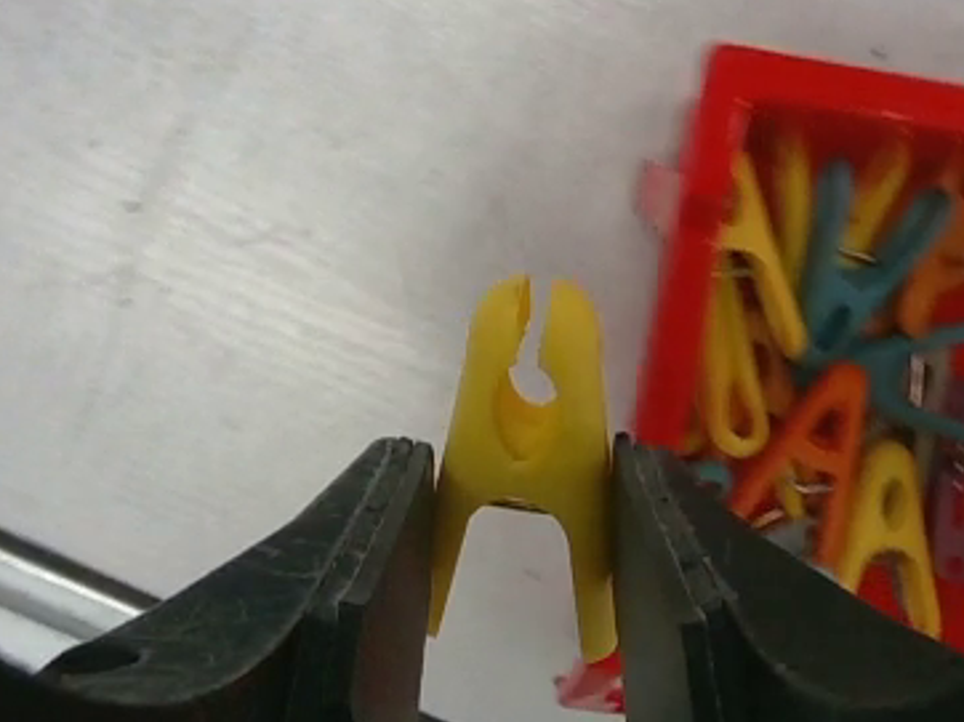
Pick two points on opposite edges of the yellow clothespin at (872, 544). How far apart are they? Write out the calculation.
Physical size ≈ 2.2 cm
Edge pixels: (843, 550), (925, 536)
Size in pixels = sqrt((925 - 843)^2 + (550 - 536)^2) = 83 px
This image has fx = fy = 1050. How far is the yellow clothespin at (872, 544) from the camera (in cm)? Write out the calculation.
Depth = focal length * physical size / size in pixels = 1050 * 2.2 / 83 = 27.8 cm
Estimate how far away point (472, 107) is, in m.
0.290
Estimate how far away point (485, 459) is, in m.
0.139
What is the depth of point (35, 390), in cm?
30.4
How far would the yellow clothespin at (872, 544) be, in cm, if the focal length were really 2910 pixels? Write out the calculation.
Depth = focal length * physical size / size in pixels = 2910 * 2.2 / 83 = 77.1 cm
